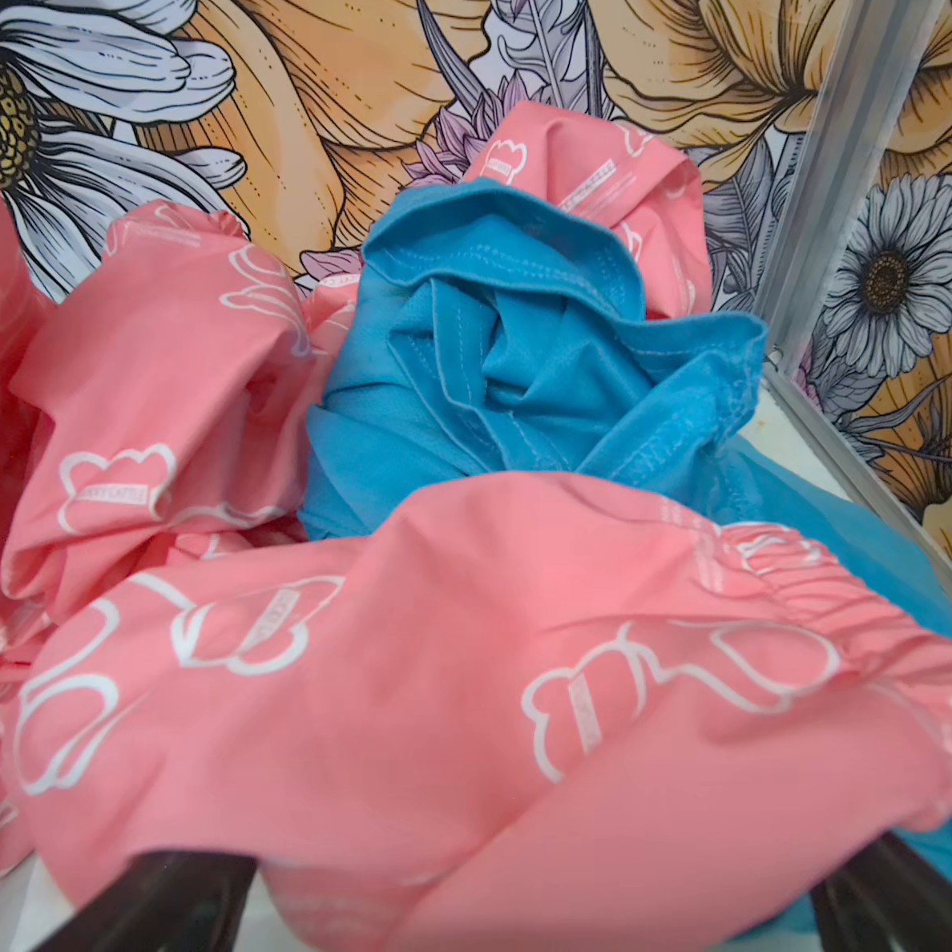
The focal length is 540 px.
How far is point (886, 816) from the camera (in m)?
0.07
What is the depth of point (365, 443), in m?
0.16
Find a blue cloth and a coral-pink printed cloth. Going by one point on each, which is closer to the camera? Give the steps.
Blue cloth: pixel (507, 365), depth ≈ 16.4 cm
Coral-pink printed cloth: pixel (593, 165), depth ≈ 25.4 cm
Comparison: 16.4 < 25.4
Closer: blue cloth
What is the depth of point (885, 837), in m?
0.07
